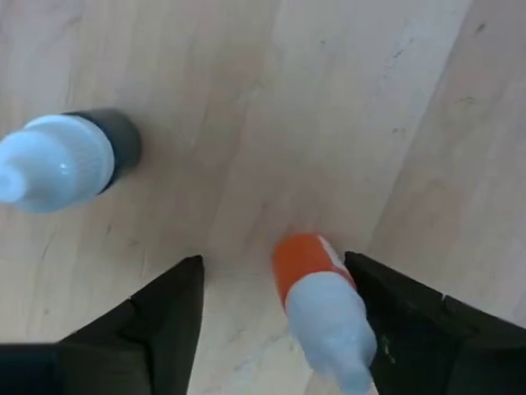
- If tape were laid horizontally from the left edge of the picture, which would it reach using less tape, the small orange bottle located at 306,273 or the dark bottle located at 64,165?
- the dark bottle
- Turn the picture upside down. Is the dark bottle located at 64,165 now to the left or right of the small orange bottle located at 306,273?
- right
